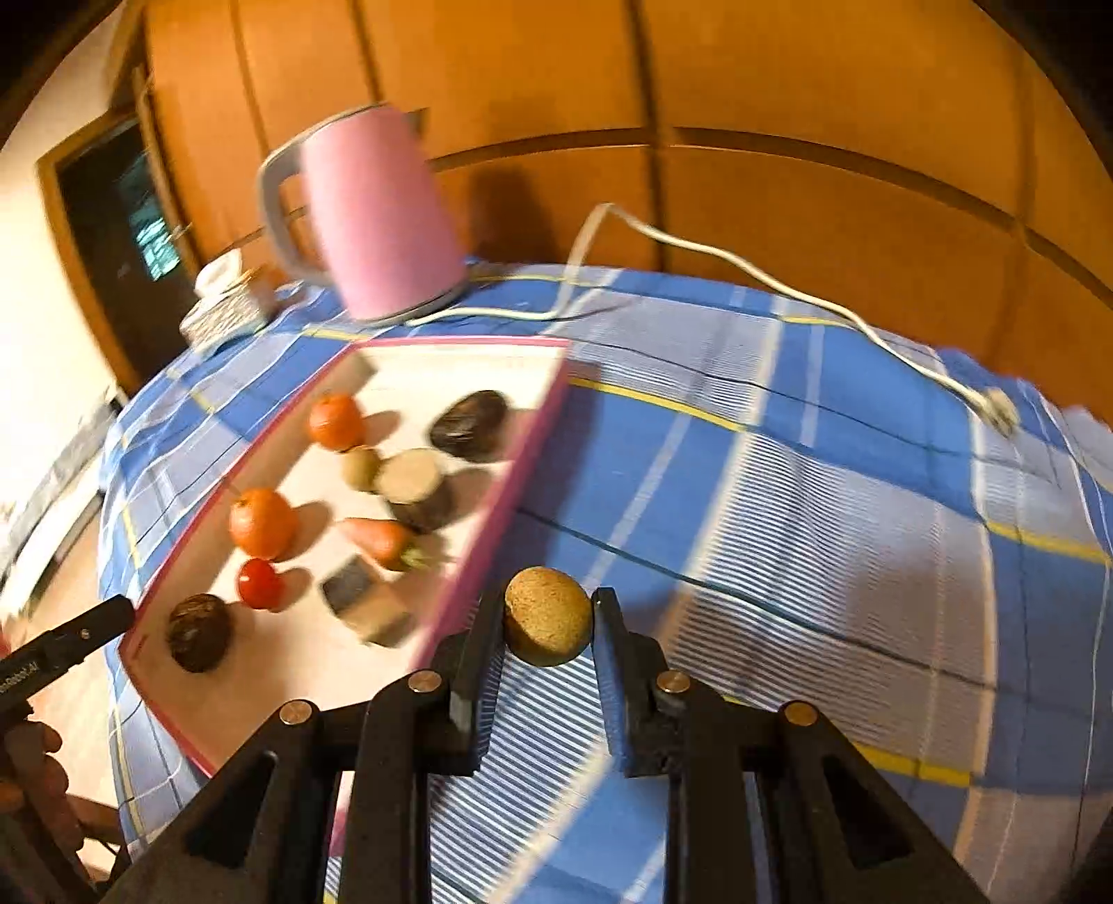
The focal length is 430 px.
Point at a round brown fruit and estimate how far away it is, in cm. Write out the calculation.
Location: (547, 615)
Edges: (548, 568), (548, 667)
Size in the image = 667 - 568 = 99 px
Physical size: about 2.7 cm
Depth = focal length * physical size / size in the image = 430 * 2.7 / 99 = 11.7 cm
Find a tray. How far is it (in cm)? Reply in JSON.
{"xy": [515, 473], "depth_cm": 20.3}
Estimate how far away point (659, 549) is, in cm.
19.1
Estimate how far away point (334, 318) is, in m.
0.476
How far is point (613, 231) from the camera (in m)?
0.410
